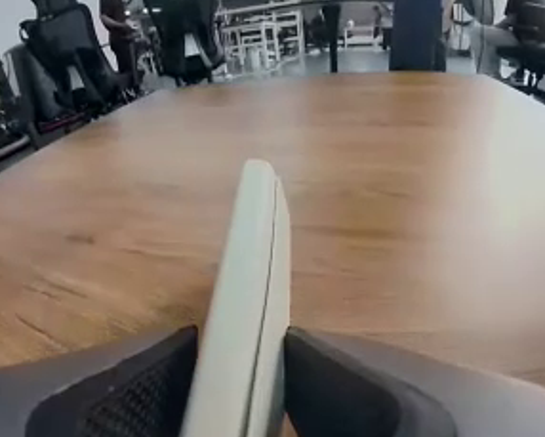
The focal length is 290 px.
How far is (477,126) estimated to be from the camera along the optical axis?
13.98 inches

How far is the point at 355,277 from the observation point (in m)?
0.17

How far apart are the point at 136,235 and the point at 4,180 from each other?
1.256 feet

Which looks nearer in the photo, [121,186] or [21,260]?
[21,260]

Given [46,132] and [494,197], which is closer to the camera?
[494,197]

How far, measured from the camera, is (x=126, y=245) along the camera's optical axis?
21.7 cm

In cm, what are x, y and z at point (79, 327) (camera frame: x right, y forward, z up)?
(-11.9, 15.3, -7.1)

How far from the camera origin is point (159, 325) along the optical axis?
0.508 ft

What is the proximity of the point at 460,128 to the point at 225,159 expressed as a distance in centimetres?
32.3

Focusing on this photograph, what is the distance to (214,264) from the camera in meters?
0.19

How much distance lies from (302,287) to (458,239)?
0.12 metres

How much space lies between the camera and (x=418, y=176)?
264 mm

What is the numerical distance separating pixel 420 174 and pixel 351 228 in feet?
0.37

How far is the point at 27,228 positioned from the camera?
25.0 cm

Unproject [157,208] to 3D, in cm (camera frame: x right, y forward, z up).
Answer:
(-10.9, 26.0, 0.8)

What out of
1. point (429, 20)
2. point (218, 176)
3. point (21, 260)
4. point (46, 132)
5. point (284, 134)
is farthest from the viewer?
point (46, 132)

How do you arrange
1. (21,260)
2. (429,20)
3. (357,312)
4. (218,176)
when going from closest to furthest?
(357,312), (21,260), (218,176), (429,20)

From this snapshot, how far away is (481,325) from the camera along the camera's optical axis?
0.445 ft

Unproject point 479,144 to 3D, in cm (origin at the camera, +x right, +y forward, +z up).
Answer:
(25.6, 31.1, 8.6)

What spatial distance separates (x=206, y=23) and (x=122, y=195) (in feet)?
6.62

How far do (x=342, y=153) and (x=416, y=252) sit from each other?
0.541 feet

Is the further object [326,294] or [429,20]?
[429,20]

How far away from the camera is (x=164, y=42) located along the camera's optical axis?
1751 mm
